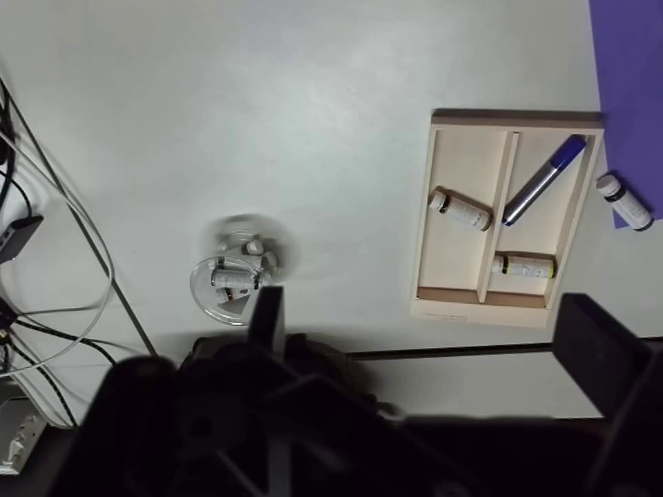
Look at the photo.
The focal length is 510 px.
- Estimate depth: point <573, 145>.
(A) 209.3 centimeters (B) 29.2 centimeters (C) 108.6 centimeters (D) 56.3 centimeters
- D
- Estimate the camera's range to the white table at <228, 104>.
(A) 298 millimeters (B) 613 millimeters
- B
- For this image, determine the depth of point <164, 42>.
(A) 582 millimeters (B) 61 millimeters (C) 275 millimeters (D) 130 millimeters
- A
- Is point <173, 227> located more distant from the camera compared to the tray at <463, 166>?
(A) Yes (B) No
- A
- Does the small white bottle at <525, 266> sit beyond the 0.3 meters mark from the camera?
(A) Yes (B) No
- A
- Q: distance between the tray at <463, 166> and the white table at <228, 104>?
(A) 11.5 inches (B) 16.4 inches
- A
